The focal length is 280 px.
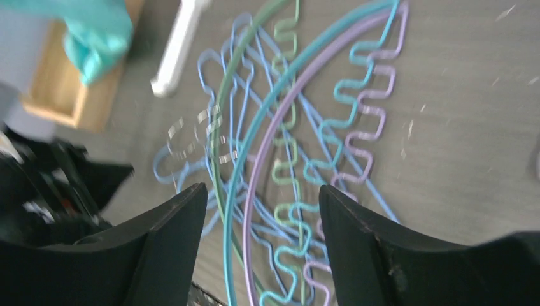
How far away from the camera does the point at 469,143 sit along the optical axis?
0.256 m

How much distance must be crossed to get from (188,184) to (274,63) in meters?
0.215

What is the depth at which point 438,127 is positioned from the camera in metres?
0.270

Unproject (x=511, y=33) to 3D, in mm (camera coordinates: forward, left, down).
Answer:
(255, -228, -115)

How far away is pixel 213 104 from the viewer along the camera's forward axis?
0.416m

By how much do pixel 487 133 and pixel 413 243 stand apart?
0.251 m

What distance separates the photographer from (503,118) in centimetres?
24.7

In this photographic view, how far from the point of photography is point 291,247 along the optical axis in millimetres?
319

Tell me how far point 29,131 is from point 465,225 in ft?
2.789

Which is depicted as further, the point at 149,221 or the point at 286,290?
the point at 286,290

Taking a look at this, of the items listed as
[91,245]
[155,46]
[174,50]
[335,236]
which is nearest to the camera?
[91,245]

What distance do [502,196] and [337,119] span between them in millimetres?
167

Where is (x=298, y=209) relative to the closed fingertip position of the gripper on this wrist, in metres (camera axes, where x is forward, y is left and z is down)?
(0.174, -0.041, 0.044)

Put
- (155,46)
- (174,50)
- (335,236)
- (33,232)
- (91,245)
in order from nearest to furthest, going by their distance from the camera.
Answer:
1. (91,245)
2. (335,236)
3. (33,232)
4. (174,50)
5. (155,46)

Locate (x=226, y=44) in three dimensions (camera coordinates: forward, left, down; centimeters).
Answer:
(42.5, 6.2, -17.4)

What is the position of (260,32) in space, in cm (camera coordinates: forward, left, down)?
(39.6, 0.9, -17.8)

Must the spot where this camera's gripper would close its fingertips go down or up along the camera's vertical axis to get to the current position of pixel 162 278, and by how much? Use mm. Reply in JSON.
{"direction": "down", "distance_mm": 22}

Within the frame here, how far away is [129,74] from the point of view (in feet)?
1.757

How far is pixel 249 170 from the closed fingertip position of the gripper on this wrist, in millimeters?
218

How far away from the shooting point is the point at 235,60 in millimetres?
410

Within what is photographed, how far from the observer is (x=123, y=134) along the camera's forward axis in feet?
1.676

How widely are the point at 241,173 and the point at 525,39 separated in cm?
32.2

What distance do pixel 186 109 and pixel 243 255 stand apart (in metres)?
0.245

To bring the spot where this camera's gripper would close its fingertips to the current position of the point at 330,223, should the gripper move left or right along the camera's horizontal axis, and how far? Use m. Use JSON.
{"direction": "right", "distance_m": 0.032}

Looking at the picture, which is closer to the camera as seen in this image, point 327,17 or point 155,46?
point 327,17

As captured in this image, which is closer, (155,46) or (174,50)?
(174,50)

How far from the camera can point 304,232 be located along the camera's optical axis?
0.316 metres
